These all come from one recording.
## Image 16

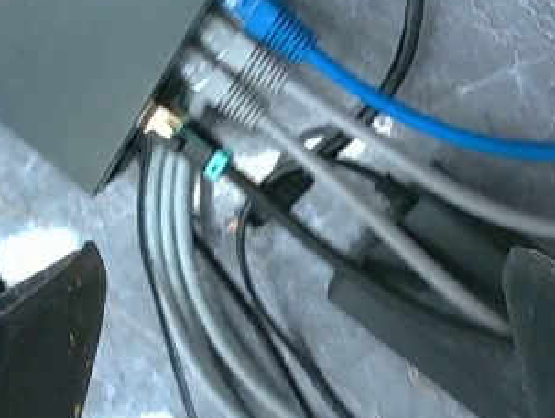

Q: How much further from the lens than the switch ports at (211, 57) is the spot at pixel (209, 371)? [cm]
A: 7.9
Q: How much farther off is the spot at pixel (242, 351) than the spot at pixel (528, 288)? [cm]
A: 19.0
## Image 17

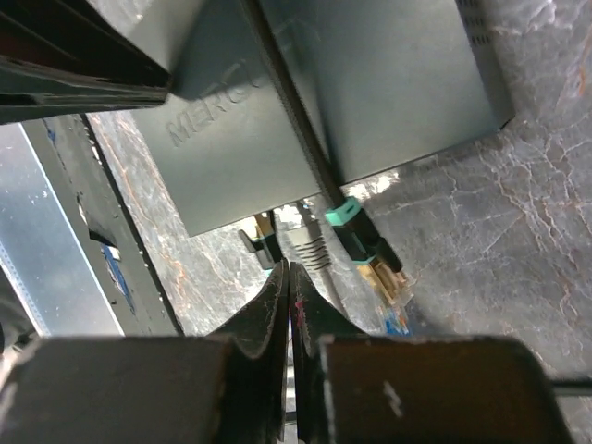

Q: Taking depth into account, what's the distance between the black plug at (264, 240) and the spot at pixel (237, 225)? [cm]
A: 4.4
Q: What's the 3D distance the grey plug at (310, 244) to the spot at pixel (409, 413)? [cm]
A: 12.8
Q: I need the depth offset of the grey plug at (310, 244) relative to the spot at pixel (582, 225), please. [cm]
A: 4.6
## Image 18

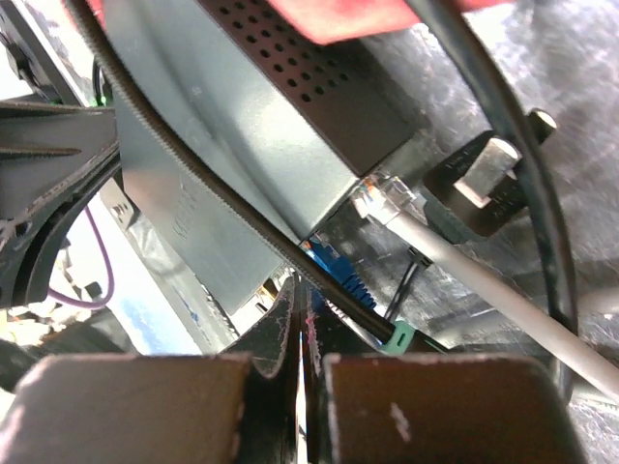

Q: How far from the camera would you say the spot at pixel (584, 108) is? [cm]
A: 8.0
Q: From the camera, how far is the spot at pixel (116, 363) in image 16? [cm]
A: 34.5
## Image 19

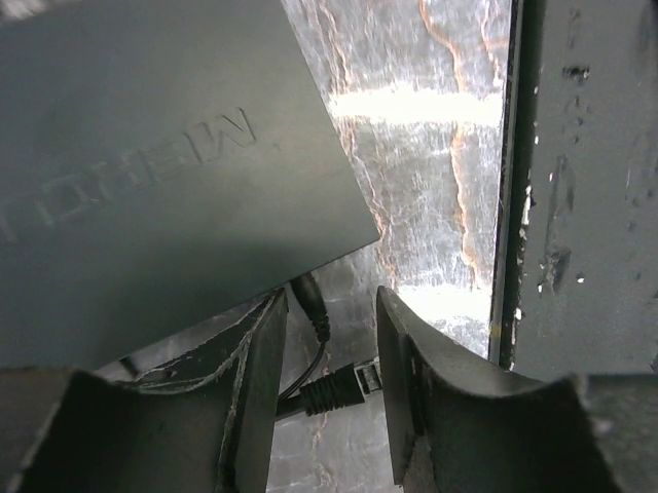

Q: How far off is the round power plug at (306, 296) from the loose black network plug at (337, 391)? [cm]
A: 3.9
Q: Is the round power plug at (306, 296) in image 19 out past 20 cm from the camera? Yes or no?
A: No.
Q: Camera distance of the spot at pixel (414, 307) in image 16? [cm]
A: 24.5
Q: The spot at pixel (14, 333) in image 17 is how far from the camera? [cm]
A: 75.3
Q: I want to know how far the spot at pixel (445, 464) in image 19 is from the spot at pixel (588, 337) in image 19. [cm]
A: 13.0
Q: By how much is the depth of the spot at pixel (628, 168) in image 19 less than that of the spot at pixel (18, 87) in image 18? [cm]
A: 18.8
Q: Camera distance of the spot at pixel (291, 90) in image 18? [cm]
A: 9.3
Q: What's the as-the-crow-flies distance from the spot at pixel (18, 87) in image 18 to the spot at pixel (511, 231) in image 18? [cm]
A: 41.7
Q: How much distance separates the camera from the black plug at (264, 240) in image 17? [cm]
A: 17.4
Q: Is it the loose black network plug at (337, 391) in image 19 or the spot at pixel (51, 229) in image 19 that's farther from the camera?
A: loose black network plug at (337, 391) in image 19
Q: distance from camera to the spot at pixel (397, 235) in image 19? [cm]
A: 15.7
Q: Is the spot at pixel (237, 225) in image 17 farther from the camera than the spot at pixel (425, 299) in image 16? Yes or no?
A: No.
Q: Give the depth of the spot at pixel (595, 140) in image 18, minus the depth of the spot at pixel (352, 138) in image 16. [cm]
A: -18.5
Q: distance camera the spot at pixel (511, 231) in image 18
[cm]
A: 10.4
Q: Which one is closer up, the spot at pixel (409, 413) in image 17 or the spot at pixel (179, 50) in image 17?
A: spot at pixel (409, 413) in image 17
